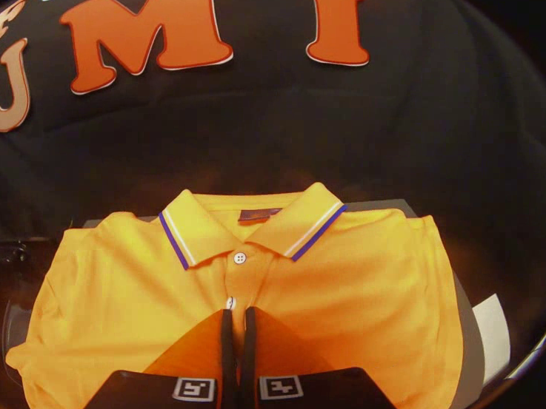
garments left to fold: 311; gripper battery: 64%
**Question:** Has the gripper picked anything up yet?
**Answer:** No, it doesn't appear to be holding anything, though its fingers are over the front of the shirt.

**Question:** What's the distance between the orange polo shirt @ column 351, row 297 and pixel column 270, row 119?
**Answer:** About 47.7 cm apart.

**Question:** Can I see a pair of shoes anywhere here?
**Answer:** No, no shoes are visible.

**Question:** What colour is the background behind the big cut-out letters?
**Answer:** Black

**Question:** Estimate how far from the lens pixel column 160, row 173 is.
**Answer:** Estimated at 55.4 cm.

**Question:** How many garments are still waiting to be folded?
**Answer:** 311 garments

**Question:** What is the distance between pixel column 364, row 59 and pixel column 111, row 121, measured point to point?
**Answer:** Looks like 62.0 cm.

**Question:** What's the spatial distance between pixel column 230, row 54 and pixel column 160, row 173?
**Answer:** The distance is about 37.4 cm.

